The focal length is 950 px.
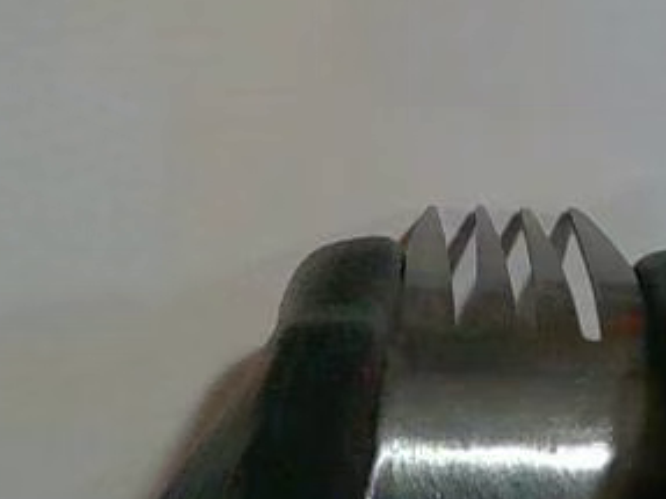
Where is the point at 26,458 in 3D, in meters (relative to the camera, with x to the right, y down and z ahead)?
(-0.034, 0.023, 0.113)

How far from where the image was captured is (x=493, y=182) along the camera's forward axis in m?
0.119

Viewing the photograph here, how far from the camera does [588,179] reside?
0.388 ft

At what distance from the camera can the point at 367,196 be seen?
120 mm

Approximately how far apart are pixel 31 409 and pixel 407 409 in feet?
0.176

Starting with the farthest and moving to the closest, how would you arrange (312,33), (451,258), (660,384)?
(312,33) → (451,258) → (660,384)

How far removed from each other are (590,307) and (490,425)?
20 millimetres

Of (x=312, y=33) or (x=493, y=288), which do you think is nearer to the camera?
(x=493, y=288)

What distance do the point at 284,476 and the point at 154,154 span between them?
7.0cm

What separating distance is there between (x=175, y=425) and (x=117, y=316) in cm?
1.6

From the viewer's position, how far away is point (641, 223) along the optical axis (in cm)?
11.5

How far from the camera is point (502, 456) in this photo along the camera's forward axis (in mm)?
77

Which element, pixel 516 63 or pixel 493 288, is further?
pixel 516 63

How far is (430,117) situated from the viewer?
123mm

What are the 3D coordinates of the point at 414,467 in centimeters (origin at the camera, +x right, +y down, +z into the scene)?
(0.7, 1.8, 7.8)

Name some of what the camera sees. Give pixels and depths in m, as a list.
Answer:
- steel fork (502, 428): 0.078 m

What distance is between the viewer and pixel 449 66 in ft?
0.413

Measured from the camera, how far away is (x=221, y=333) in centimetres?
11.6
